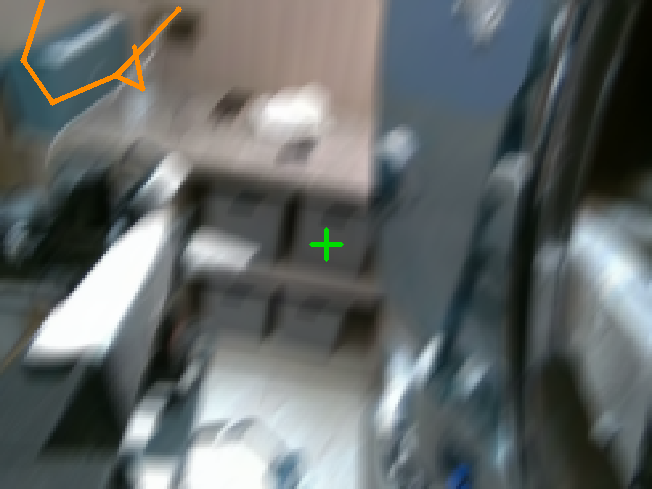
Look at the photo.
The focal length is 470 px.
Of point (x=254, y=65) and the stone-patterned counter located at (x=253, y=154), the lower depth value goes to the stone-patterned counter located at (x=253, y=154).
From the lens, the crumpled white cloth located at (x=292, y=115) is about 1.45 m away.
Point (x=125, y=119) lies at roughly 1.36 m from the camera.
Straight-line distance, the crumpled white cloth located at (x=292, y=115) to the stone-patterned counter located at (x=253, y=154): 0.22 m.
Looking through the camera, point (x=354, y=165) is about 1.36 m away.
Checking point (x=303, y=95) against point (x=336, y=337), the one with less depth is point (x=303, y=95).
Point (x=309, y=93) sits 1.54 m from the camera.
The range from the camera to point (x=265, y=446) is 1.58 m.
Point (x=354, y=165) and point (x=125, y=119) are 0.68 m apart.
